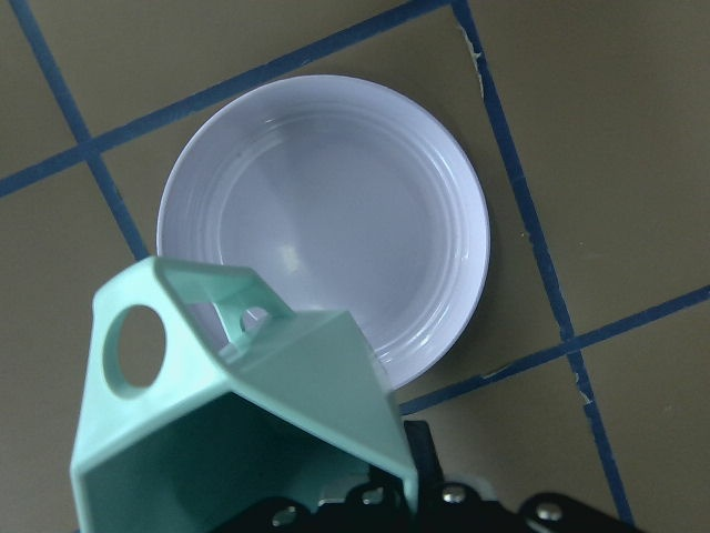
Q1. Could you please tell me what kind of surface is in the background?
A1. It is a brownish surface marked with a grid of dark blue lines.

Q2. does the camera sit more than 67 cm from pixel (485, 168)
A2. No

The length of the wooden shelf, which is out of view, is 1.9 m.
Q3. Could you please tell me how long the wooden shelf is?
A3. The wooden shelf is 1.9 m long.

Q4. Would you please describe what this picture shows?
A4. A pale mint-green, angular piece with round holes, apparently part of a gripper, is in front of a round white plate on a brownish surface crossed by dark blue lines.

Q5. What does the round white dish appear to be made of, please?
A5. It appears to be made of smooth, glossy plastic or ceramic.

